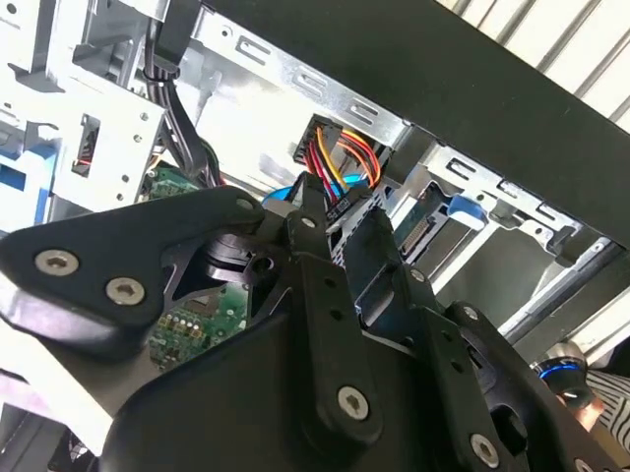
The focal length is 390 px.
Work out how far the point at (619, 287) is from the camera's viewpoint. I need it in centimeters.
18.0 centimeters
The point at (158, 147) is how far from the camera? I need it in centimeters.
27.9 centimeters
Which is farther away in this picture, the point at (404, 34) or the point at (126, 281)?
the point at (404, 34)
